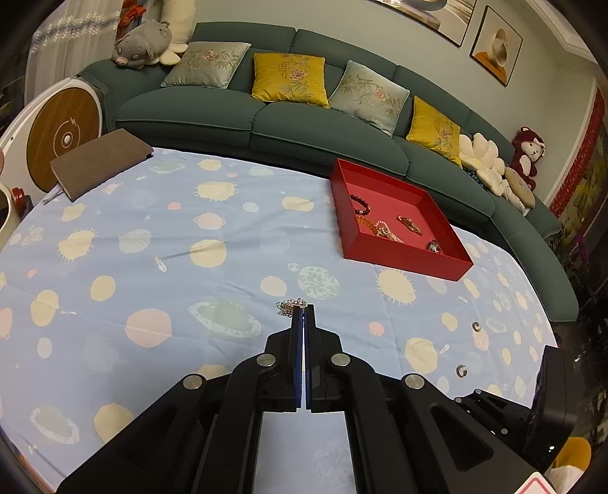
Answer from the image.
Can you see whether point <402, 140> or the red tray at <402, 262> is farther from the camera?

Probably point <402, 140>.

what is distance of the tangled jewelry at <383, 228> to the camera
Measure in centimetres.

It's about 38.7cm away.

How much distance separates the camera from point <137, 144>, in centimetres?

About 35.9cm from the camera.

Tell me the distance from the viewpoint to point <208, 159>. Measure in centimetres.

Approximately 41.0cm.

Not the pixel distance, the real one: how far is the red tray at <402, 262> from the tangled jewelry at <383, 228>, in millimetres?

The distance is about 83mm.

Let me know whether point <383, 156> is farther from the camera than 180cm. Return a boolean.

False

